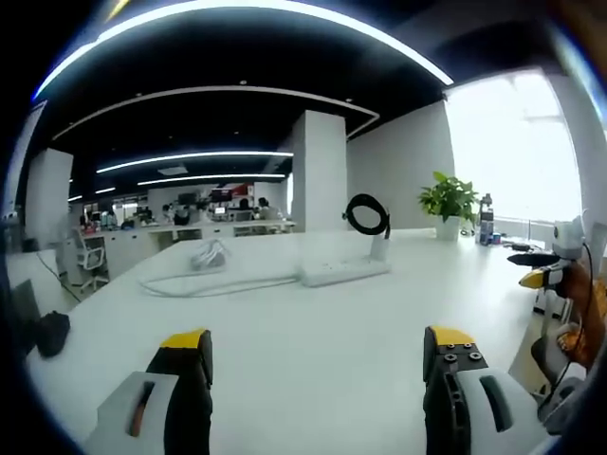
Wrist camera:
Where along the depth axis is the desk at 312,360, counting from the camera, in metres?
Answer:
0.156
Give the depth of the charger at 379,249 relative to the camera. Use metres.
Answer:
0.405
Please report the distance between the lens and the spot at pixel 380,190. Use metres.
Answer:
3.238
Find the depth of the spot at pixel 282,175. Use metres.
Answer:
5.636
Find the depth of the spot at pixel 250,298. Use metres.
Answer:
0.287
Tell me which of the spot at pixel 287,279 and the spot at pixel 239,301 sits nearer to the lens.
Answer:
spot at pixel 239,301
Is the spot at pixel 309,250 nearer than 0.38 m to the camera or not?
Answer:
Nope.
the camera and the spot at pixel 330,117 less than 2 m apart?
Answer:
Nope.
